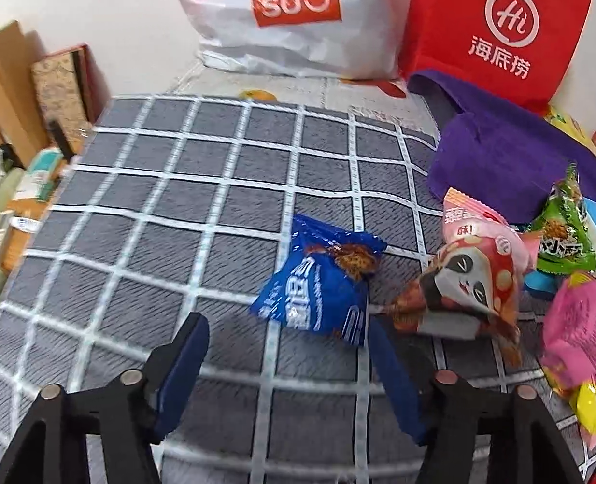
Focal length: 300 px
What's the depth of pixel <391, 286> in this frame? [cm] Answer in JSON.
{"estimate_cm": 15.2}
From the camera's point of view, how much farther is the blue packet at <318, 288> than pixel <242, 465>? [cm] Answer in JSON.
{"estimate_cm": 3.6}
Checking: how far is pixel <336, 247> from my camera right now? [cm] Answer in JSON.
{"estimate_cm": 14.9}
